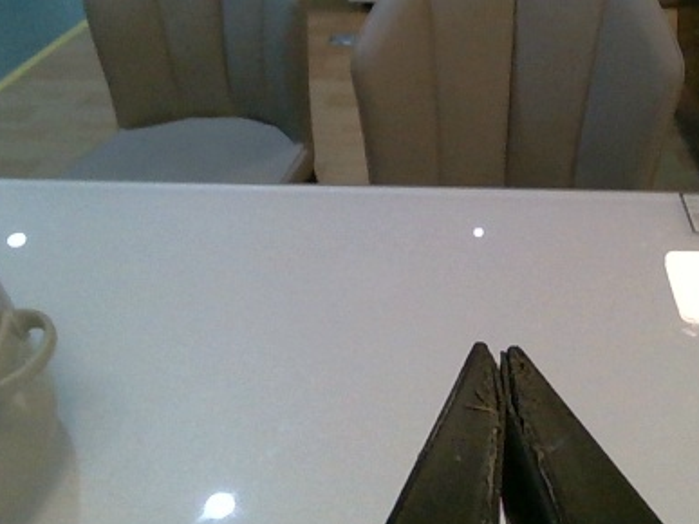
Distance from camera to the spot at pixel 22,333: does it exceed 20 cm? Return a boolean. True
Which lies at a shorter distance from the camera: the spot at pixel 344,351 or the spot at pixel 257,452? The spot at pixel 257,452.
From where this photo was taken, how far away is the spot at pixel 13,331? About 46.1 cm.
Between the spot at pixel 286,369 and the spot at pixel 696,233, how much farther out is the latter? About 9.7 cm.
